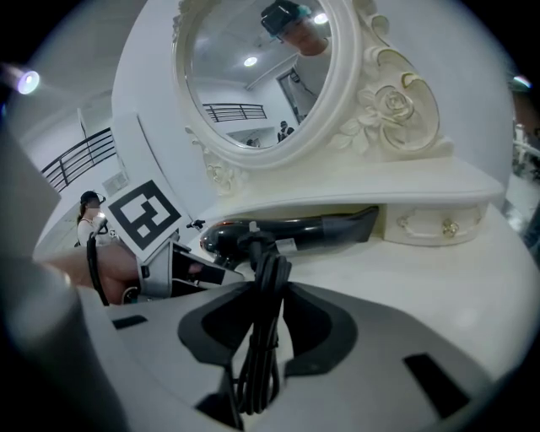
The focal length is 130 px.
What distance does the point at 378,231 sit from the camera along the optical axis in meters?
0.166

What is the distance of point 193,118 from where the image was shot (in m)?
0.327

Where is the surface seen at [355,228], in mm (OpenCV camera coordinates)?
(111, 14, 151)

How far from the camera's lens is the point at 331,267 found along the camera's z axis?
0.554ft

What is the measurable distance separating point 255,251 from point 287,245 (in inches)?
2.71

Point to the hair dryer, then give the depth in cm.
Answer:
(290,229), 17.0 cm

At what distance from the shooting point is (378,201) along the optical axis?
0.119 m

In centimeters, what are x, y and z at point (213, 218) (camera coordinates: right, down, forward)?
(-18.5, 0.1, 38.7)

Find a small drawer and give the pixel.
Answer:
[433,225]

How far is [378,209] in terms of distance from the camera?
13.8cm

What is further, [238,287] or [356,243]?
[356,243]

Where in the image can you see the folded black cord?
(258, 337)

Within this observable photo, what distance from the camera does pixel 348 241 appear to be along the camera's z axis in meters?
0.160

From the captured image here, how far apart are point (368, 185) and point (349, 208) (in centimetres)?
4.1

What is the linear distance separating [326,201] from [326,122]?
0.492 ft

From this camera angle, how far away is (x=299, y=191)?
0.213 m

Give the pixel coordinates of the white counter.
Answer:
(438, 287)

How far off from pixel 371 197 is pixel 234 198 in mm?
416

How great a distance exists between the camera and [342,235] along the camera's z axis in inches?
6.08

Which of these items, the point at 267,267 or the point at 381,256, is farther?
the point at 381,256

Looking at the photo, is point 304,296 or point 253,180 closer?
point 304,296

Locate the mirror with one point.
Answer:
[252,85]
